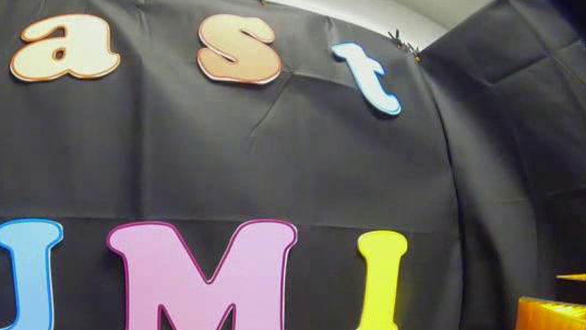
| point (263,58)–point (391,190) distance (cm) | 45.3 |
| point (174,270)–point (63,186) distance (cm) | 27.5 |
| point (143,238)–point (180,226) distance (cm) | 7.3 |
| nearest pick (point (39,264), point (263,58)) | point (39,264) |
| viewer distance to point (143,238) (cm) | 56.3 |
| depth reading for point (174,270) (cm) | 56.9 |
